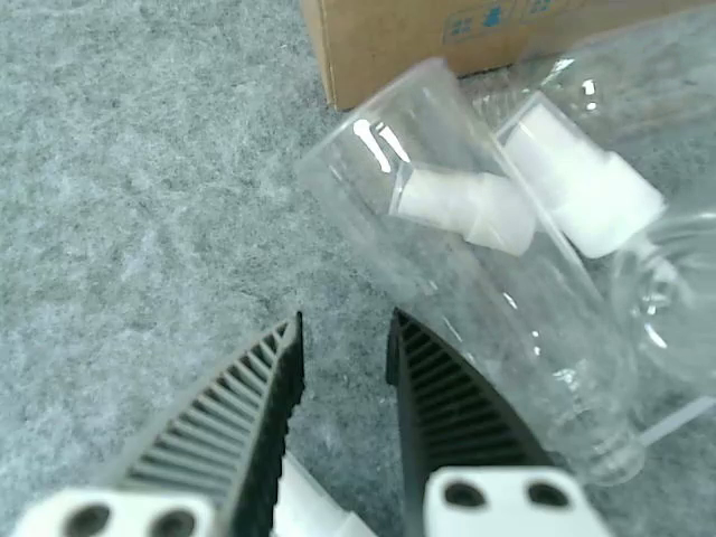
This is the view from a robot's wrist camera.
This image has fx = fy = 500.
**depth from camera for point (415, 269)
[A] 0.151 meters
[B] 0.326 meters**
[A] 0.151 meters

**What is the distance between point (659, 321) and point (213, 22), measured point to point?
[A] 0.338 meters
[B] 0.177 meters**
[B] 0.177 meters

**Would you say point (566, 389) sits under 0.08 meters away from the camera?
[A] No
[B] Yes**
[A] No

